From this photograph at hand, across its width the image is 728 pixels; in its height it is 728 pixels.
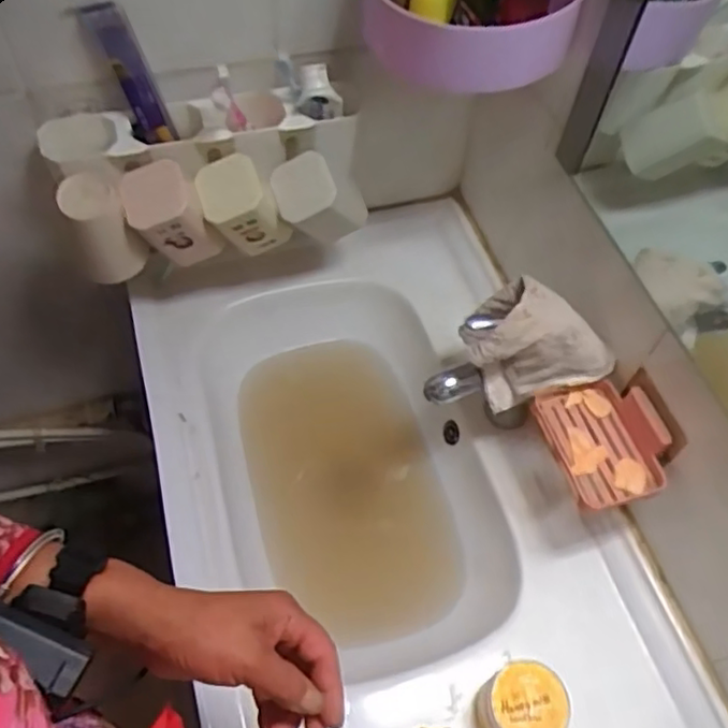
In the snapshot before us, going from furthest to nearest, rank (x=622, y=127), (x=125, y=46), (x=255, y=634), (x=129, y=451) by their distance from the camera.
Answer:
(x=129, y=451) → (x=622, y=127) → (x=125, y=46) → (x=255, y=634)

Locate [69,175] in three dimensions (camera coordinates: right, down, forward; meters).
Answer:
(-0.272, -0.174, 0.643)

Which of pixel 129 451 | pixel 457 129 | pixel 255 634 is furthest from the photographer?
pixel 129 451

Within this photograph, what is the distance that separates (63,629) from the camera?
0.373 meters

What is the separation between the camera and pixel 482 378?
2.262 feet

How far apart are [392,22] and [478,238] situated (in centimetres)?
35.7

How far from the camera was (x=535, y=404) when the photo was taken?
0.690 metres

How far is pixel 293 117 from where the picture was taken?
70.8cm

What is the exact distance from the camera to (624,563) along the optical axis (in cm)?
71.6

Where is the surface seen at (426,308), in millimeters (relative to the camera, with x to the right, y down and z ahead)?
(82, -72, 906)

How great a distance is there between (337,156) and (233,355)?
27.6 cm

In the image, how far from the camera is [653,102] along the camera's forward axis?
85.6cm

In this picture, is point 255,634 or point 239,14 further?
point 239,14

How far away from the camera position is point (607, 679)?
0.663 meters

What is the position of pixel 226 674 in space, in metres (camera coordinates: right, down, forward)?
(-0.079, 0.178, 0.400)

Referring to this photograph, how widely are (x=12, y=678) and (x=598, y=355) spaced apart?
56.3 centimetres

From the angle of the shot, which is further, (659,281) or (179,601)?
(659,281)

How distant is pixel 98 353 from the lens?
3.224 ft

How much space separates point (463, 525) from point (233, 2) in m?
0.603

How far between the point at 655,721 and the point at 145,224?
2.159 ft

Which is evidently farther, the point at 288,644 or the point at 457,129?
the point at 457,129

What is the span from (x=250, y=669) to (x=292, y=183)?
1.531 feet

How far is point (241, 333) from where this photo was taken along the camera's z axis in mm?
867
